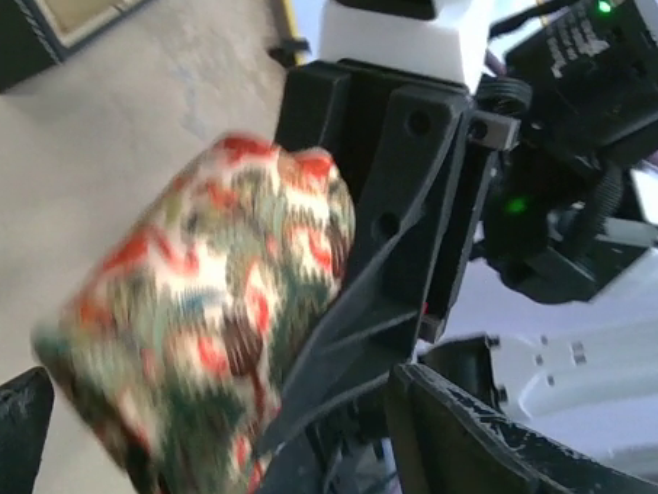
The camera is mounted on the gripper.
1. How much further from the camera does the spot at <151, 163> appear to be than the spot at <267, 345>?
Roughly 0.266 m
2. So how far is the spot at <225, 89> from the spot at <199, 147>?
Roughly 0.085 m
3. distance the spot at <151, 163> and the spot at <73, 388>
Roughly 0.305 m
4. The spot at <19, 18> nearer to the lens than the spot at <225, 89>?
Yes
